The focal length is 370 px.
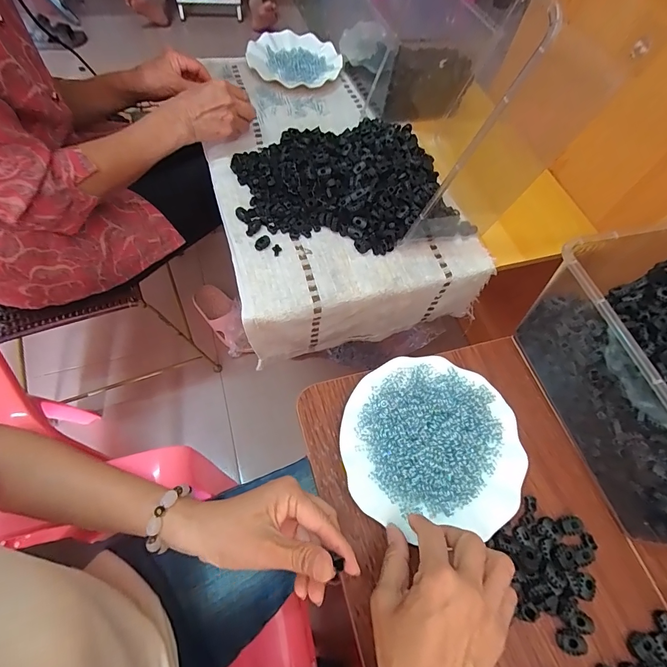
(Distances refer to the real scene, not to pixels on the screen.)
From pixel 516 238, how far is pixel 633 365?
234mm

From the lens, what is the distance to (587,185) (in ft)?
2.046

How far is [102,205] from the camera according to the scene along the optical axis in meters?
0.562

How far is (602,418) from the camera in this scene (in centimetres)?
36.8

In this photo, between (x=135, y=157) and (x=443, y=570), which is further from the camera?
(x=135, y=157)

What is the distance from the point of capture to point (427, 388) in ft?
1.317

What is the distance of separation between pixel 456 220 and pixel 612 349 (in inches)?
10.98

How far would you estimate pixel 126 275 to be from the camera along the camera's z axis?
610 mm

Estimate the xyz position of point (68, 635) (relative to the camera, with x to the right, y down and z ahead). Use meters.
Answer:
(-0.159, 0.181, 0.224)

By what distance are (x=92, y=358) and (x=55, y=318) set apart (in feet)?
1.085

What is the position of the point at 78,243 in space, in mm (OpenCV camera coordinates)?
(-370, -130, 541)

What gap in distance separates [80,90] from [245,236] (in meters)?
0.393

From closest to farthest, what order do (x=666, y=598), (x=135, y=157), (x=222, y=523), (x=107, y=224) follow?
(x=222, y=523) < (x=666, y=598) < (x=135, y=157) < (x=107, y=224)

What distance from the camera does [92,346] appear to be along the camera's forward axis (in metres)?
0.888

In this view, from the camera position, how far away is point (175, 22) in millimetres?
1451

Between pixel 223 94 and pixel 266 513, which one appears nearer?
pixel 266 513

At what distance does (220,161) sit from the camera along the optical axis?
59.2cm

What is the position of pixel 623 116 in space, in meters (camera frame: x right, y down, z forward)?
(0.427, -0.319, 0.550)

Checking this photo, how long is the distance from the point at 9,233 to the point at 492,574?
0.657 meters

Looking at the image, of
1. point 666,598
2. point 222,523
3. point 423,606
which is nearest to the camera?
point 423,606

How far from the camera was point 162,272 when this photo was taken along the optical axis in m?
0.753

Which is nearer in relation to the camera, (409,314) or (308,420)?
(308,420)

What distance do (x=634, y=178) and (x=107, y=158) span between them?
29.18 inches
